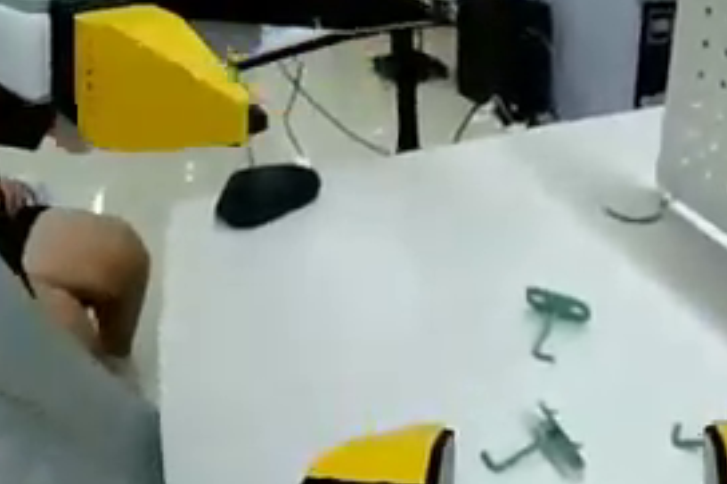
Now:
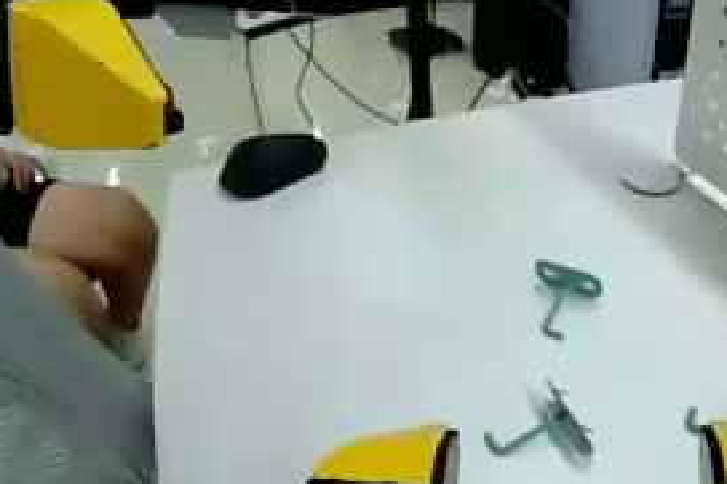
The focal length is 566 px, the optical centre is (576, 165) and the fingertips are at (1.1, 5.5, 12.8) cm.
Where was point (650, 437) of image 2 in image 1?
[642, 452]
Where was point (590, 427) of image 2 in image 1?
[581, 443]
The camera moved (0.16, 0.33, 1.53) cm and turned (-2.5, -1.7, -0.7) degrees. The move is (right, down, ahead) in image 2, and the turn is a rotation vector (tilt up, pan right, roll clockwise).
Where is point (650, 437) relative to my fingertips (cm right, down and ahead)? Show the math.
Match in image 1: (642, 452)
Lens distortion: too large to triangulate
Depth ≈ 25.3 cm
Right of the camera ≈ 3.6 cm
Down from the camera ≈ 13.3 cm
Offset = (right, down, depth) - fingertips = (3.6, 13.3, 25.3) - (1.1, 5.5, 12.8) = (2.5, 7.8, 12.5) cm
If I closed now, would that point be between the fingertips? no
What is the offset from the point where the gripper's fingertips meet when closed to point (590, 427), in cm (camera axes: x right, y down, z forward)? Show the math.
Match in image 1: (581, 443)
Lens distortion: too large to triangulate
Depth ≈ 25.7 cm
Right of the camera ≈ 0.7 cm
Down from the camera ≈ 12.9 cm
Offset = (right, down, depth) - fingertips = (0.7, 12.9, 25.7) - (1.1, 5.5, 12.8) = (-0.4, 7.4, 12.9) cm
If I closed now, would that point be between the fingertips? no
